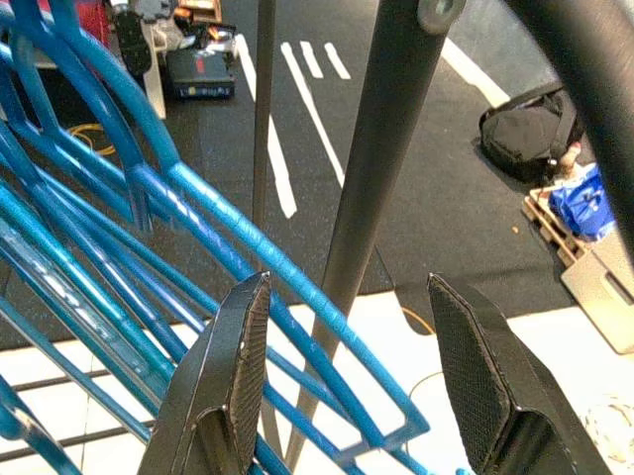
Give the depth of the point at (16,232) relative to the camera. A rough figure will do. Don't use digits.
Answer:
fourteen centimetres
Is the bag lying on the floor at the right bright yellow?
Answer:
No, it's black.
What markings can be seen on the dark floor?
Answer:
There are white stripes on it, some long and some short.
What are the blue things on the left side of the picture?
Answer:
Blue hangers.
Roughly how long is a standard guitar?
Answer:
A standard full-size guitar is about one metre long.
